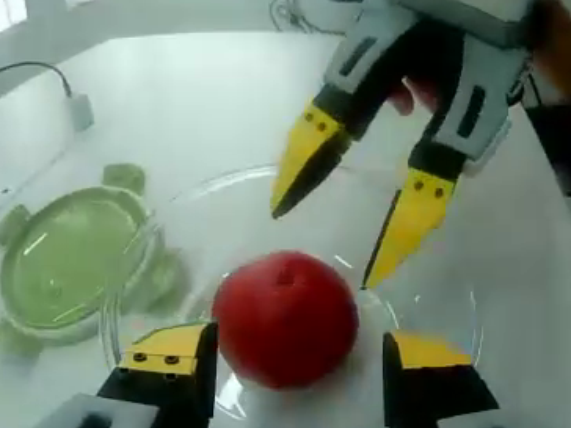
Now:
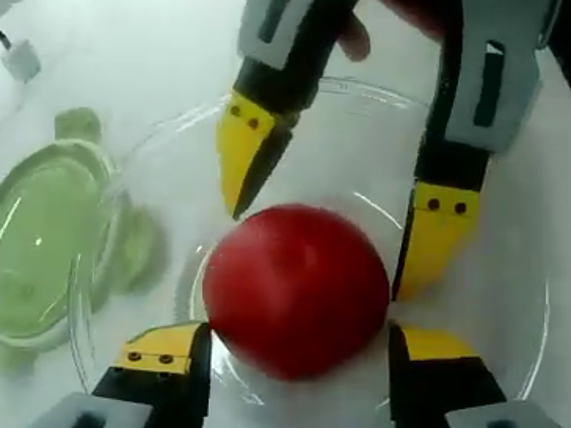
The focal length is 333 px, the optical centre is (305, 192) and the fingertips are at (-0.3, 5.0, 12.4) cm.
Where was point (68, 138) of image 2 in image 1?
[114, 186]
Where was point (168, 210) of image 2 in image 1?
[194, 252]
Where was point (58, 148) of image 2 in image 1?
[104, 191]
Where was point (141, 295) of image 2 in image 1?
[160, 316]
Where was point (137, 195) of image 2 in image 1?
[170, 236]
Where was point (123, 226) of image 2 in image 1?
[154, 258]
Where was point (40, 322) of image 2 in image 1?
[61, 317]
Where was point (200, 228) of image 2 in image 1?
[219, 269]
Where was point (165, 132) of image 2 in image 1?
[203, 189]
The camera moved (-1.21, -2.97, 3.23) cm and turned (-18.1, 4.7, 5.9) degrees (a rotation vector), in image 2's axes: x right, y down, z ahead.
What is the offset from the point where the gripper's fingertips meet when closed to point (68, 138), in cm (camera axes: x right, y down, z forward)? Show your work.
Match in image 1: (114, 186)
Lens distortion: too large to triangulate
Depth by eye ≈ 21.2 cm
Right of the camera ≈ -18.9 cm
Down from the camera ≈ -4.3 cm
Offset = (right, down, depth) - fingertips = (-18.9, -4.3, 21.2) - (-0.3, 5.0, 12.4) = (-18.6, -9.3, 8.8) cm
If I closed now, would that point be between the fingertips? no
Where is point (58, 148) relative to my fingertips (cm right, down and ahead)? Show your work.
Match in image 1: (104, 191)
Lens distortion: too large to triangulate
Depth by eye ≈ 20.7 cm
Right of the camera ≈ -19.5 cm
Down from the camera ≈ -3.5 cm
Offset = (right, down, depth) - fingertips = (-19.5, -3.5, 20.7) - (-0.3, 5.0, 12.4) = (-19.2, -8.5, 8.3) cm
If I closed now, would that point be between the fingertips? no
